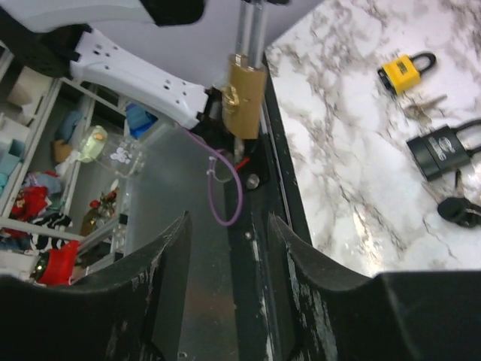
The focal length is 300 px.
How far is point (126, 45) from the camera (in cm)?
69.4
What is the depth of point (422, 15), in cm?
44.7
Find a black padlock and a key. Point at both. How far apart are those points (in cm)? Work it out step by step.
Black padlock: at (438, 150), depth ≈ 33.7 cm
Key: at (413, 112), depth ≈ 39.7 cm
Offset in the image plane ≈ 5.9 cm
Depth offset = 39.7 − 33.7 = 6.0 cm
Distance = √(offset in the image plane² + depth offset²) = √(5.9² + 6.0²) = 8.4 cm
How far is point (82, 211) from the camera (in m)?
2.318
